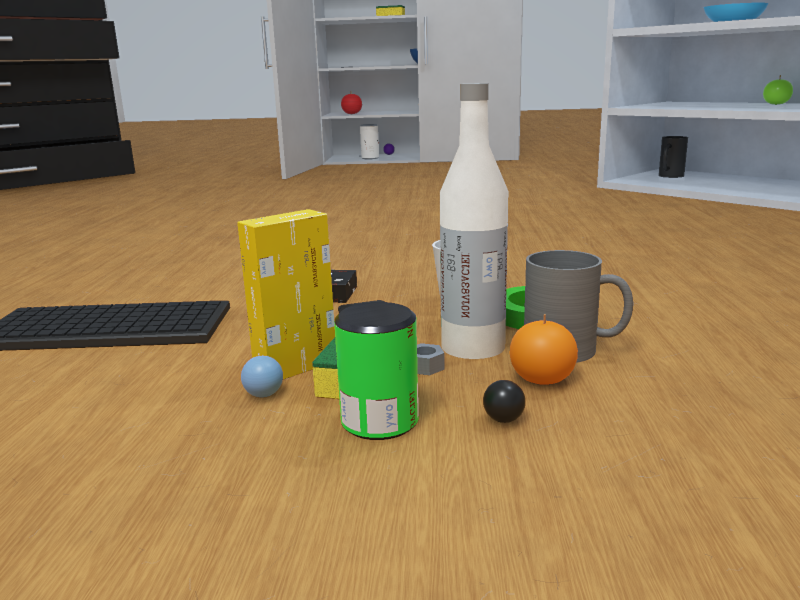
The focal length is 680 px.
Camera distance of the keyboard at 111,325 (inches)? 34.5 in
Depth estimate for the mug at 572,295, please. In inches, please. 29.0 in
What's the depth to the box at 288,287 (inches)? 28.4 in
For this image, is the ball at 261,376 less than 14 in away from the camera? no
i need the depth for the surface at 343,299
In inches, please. 38.7 in
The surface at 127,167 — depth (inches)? 90.1 in
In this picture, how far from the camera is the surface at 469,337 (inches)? 30.5 in
